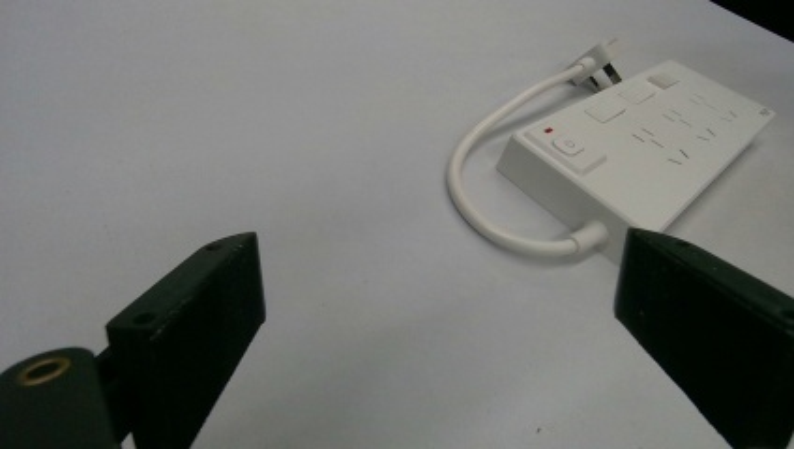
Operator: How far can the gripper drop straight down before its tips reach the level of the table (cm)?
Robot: The drop is 5.5 centimetres.
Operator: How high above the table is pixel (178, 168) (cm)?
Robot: It's 0.0 centimetres up.
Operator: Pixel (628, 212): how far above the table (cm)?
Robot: It's 2.4 centimetres up.
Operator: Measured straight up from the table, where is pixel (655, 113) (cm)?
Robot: Its height is 2.5 centimetres.
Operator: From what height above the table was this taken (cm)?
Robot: The camera is at 14.3 centimetres.
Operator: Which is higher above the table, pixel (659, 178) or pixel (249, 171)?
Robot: It's pixel (659, 178).
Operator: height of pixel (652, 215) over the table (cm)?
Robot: Its height is 2.4 centimetres.
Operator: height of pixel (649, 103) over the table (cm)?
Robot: Its height is 2.5 centimetres.
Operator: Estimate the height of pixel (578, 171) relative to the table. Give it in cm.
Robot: Its height is 2.5 centimetres.
